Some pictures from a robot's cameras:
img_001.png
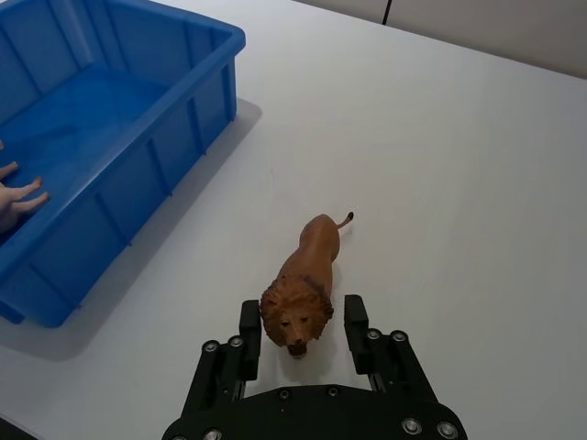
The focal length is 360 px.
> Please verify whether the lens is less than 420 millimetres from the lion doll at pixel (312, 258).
yes
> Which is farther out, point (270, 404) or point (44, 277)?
point (44, 277)
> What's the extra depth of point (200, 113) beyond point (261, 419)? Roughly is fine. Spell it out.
one hundred forty-five millimetres
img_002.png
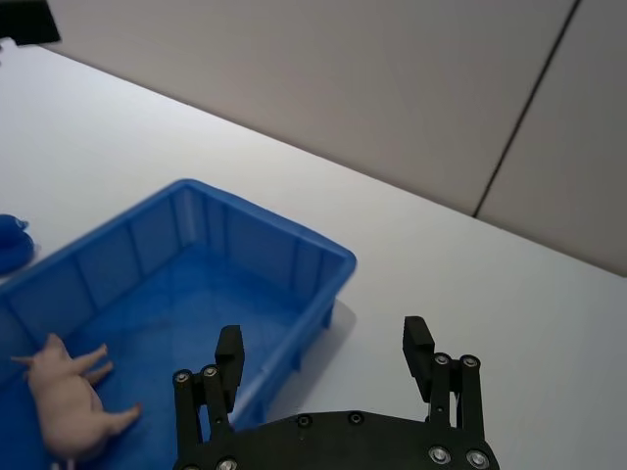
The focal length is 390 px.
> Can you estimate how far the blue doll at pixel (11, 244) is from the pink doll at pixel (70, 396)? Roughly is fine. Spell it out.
one hundred sixty-two millimetres
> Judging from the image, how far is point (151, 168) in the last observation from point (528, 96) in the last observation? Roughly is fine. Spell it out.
four hundred sixteen millimetres
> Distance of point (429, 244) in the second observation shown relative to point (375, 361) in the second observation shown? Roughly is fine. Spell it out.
one hundred sixty millimetres
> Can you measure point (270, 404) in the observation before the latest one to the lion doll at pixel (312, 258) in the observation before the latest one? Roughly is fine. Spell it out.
seventy-six millimetres
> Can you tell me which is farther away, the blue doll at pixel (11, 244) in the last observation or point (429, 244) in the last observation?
point (429, 244) in the last observation
